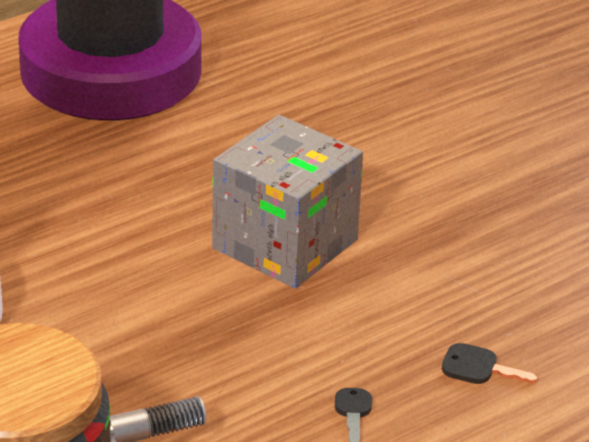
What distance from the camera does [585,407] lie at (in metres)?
1.077

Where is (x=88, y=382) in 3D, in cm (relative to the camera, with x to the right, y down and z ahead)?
(-9.5, 7.4, 92.4)

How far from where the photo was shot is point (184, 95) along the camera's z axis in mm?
1305

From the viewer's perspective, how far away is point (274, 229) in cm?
113.9

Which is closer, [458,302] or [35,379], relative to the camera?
[35,379]

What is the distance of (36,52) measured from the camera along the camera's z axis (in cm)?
128.7

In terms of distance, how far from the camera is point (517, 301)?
3.773 feet

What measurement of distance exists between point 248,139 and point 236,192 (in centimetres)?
3.5

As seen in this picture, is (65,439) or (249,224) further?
(249,224)

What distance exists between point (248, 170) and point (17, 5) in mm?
618

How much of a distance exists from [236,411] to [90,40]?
32.1 cm

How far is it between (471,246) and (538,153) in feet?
0.372

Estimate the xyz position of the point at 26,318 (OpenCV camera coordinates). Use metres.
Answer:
(-0.150, 0.054, 1.123)

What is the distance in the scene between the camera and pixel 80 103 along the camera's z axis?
127.9 cm

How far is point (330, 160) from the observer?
1.145 meters

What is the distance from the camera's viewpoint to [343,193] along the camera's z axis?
1.155 meters

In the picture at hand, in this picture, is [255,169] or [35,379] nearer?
[35,379]

